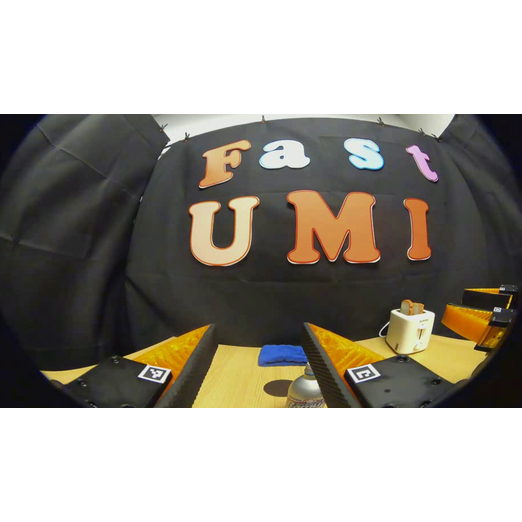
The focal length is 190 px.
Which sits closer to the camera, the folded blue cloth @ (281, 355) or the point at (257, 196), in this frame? folded blue cloth @ (281, 355)
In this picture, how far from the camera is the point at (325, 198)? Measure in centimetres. 63.2
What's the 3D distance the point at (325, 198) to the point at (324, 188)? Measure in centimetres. 5.9
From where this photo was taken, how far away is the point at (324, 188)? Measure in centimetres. 64.4
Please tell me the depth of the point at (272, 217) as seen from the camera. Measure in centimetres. 65.2
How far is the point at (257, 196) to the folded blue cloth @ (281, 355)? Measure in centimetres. 66.0
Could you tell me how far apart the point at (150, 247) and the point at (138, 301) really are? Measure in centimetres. 28.4
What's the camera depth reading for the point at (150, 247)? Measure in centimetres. 70.5
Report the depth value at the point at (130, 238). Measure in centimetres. 71.4
